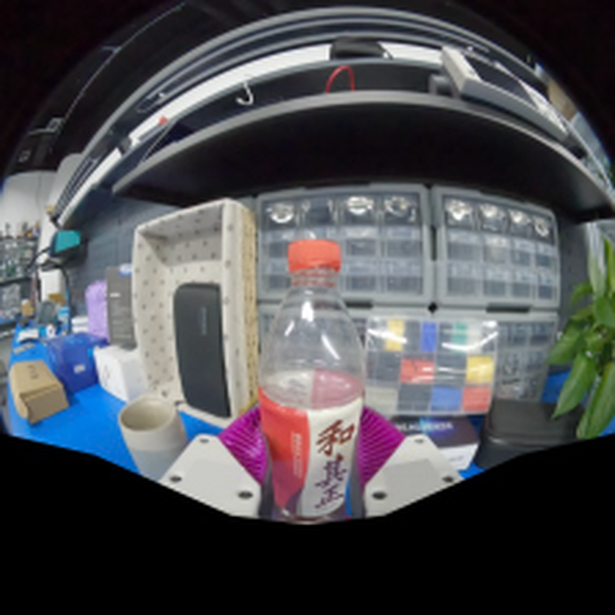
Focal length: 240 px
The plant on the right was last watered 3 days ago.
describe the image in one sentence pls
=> A gripper is at a plastic drink bottle on a cluttered workbench, with a cup, boxes, clear-drawer organizers and a leafy plant around it.
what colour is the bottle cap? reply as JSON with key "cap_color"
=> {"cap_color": "red"}
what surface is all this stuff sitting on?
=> It's sitting on a bright blue tabletop.
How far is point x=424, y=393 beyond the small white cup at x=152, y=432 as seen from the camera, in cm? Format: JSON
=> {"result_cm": 14.7}
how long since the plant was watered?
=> 3 days
